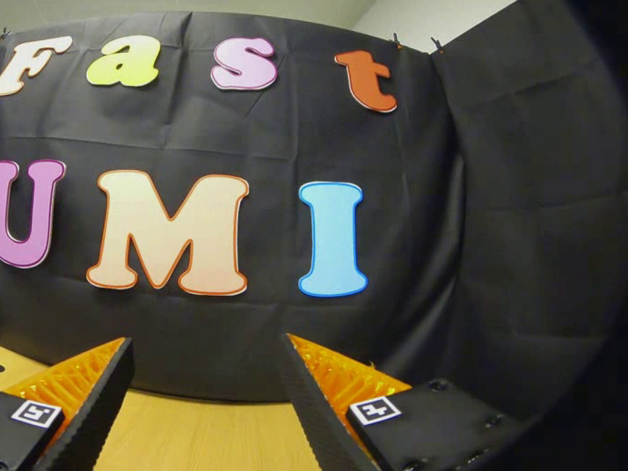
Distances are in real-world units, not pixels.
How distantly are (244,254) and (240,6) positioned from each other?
2.152 metres

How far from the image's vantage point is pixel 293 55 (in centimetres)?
75.2

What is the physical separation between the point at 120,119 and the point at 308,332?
30.01 inches

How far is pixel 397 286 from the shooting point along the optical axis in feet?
2.536

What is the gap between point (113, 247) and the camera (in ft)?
1.730

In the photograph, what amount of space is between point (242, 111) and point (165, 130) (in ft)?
0.687

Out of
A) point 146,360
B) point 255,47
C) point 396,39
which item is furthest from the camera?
point 396,39

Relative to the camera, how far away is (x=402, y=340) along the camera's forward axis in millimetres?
819

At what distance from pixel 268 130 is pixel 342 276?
0.450m

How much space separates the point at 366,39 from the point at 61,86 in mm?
1072

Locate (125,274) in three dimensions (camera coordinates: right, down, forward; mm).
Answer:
(-398, 107, 534)

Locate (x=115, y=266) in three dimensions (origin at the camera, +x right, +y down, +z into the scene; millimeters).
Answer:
(-422, 90, 526)

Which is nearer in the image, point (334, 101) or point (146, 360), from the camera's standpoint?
point (146, 360)

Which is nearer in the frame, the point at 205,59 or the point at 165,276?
the point at 165,276

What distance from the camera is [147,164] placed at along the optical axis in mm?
569

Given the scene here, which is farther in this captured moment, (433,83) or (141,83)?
(433,83)

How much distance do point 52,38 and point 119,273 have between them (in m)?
1.000

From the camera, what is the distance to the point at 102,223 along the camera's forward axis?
518 millimetres

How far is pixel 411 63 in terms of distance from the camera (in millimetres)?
916

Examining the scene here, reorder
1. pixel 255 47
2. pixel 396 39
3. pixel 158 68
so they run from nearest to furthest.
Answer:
pixel 158 68 < pixel 255 47 < pixel 396 39

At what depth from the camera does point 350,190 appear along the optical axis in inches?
29.22

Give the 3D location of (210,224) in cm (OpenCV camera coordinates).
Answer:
(-22.7, -2.7, 61.5)

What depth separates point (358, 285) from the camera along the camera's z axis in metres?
0.724
